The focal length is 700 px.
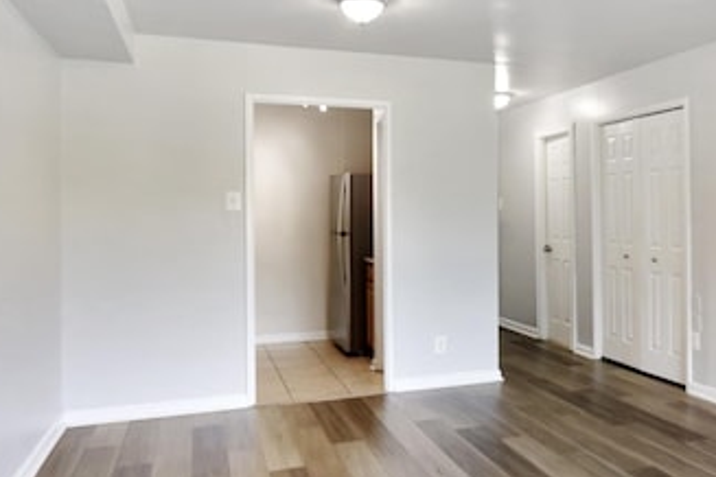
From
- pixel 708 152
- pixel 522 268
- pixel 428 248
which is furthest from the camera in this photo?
pixel 522 268

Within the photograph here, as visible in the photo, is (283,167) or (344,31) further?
(283,167)

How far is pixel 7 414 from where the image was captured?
3.38m

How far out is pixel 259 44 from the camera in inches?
188

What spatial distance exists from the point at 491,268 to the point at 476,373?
2.60 ft

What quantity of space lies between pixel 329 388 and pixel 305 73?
2.25 metres

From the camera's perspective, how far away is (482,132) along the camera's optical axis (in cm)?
511

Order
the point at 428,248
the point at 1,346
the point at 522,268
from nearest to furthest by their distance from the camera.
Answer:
the point at 1,346
the point at 428,248
the point at 522,268

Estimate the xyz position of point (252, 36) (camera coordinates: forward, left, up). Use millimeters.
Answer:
(4572, 631, 1281)

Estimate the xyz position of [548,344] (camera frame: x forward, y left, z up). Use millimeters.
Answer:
(6443, -1821, -1015)

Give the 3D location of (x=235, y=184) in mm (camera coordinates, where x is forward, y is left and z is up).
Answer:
(4760, 760, 353)

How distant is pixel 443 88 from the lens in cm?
506

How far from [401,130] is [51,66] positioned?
2.14 metres

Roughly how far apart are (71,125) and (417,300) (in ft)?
8.04

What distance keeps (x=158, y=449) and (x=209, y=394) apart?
0.73 meters

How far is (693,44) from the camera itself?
14.2 ft

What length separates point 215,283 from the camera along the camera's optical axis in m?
4.75

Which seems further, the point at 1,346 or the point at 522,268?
the point at 522,268

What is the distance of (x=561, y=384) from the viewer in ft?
16.3

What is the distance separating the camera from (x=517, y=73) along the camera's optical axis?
5410 millimetres

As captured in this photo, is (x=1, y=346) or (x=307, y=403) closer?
(x=1, y=346)

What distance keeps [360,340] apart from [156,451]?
8.28ft

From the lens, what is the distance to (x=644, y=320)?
5122 millimetres
